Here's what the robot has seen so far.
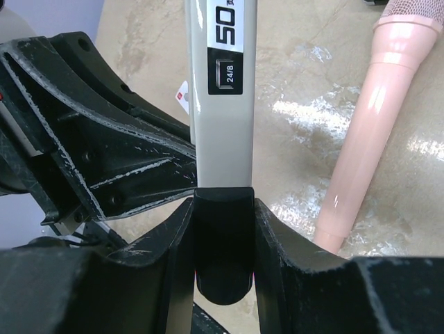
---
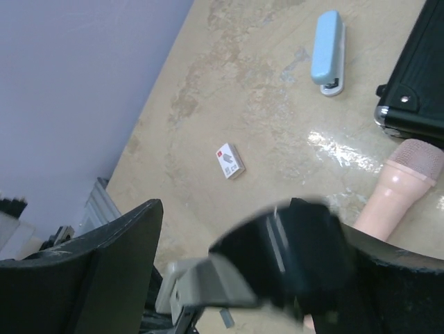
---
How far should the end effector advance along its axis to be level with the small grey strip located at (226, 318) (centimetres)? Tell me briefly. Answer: About 0.9 cm.
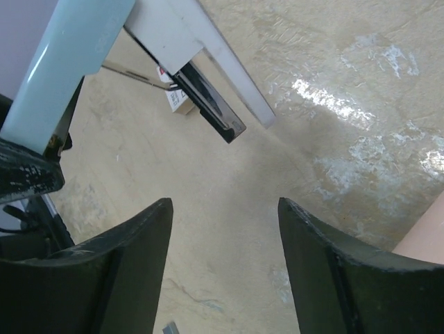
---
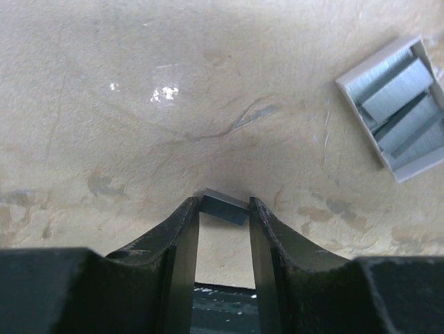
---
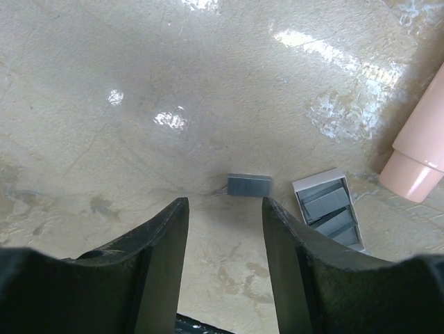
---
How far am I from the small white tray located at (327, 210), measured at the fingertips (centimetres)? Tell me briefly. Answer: The gap is 6.3 cm.
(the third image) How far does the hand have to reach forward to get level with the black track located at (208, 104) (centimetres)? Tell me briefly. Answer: About 2.2 cm along the axis.
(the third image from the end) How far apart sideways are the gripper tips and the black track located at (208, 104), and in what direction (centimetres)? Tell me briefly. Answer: Around 0.7 cm to the left.
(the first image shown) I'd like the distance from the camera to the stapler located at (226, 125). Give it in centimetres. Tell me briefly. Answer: Close to 10.8 cm.
